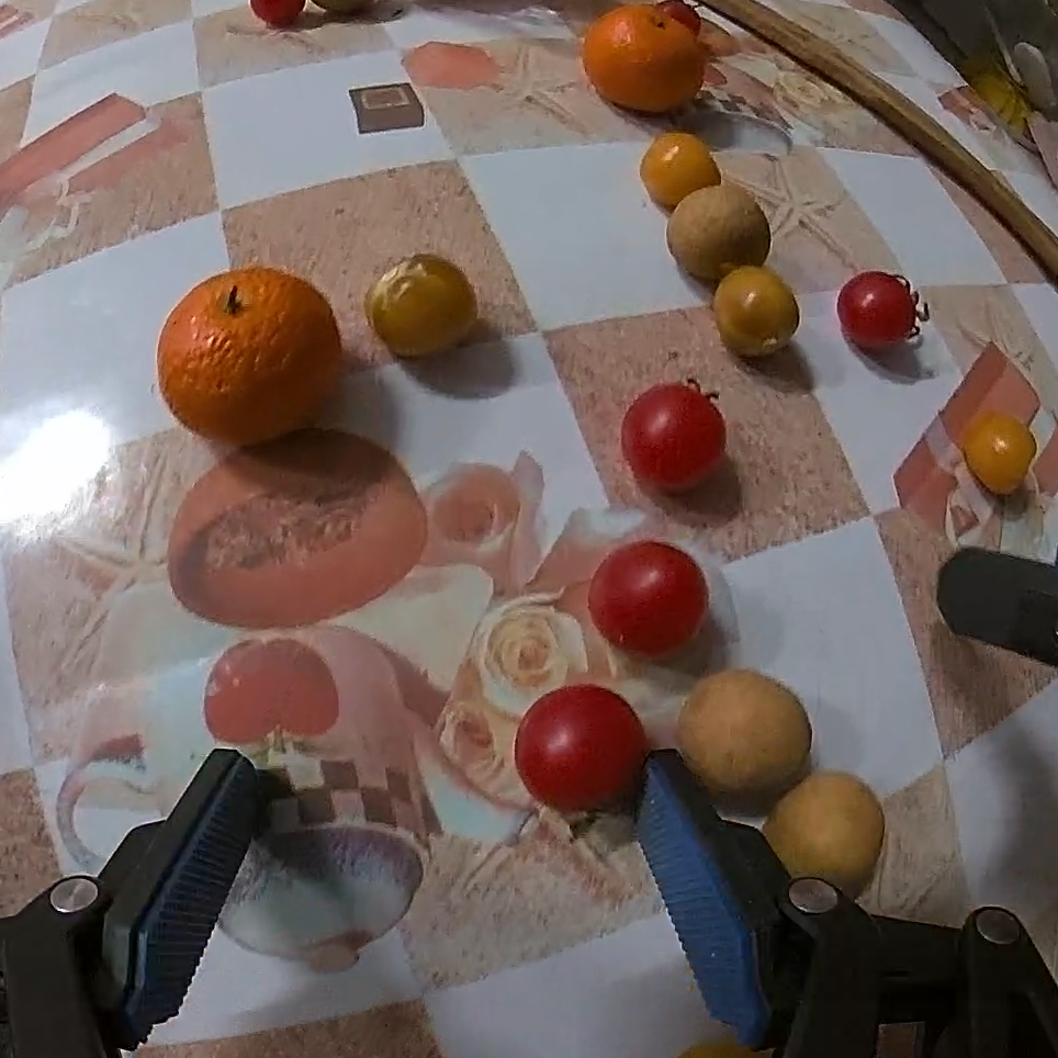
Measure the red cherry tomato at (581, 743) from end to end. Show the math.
True size ~ 2.3 cm
Edge pixels: (560, 813), (599, 686)
Size in the image = sqrt((599 - 560)**2 + (813 - 686)**2) = 133 px
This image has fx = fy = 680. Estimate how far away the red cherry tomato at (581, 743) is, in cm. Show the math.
Distance = focal length * true size / size in the image = 680 * 2.3 / 133 = 11.8 cm
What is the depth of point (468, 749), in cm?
12.5
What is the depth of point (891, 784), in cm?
12.6
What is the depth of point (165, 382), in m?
0.117
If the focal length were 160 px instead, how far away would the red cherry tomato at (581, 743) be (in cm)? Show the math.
Distance = focal length * true size / size in the image = 160 * 2.3 / 133 = 2.8 cm
